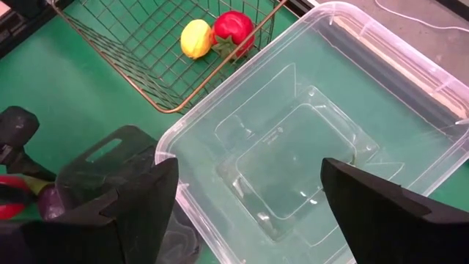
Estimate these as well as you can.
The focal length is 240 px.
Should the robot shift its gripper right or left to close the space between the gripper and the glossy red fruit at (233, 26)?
left
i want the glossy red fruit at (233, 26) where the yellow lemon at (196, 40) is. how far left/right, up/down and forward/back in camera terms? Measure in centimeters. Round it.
6 left, 1 down, 3 forward
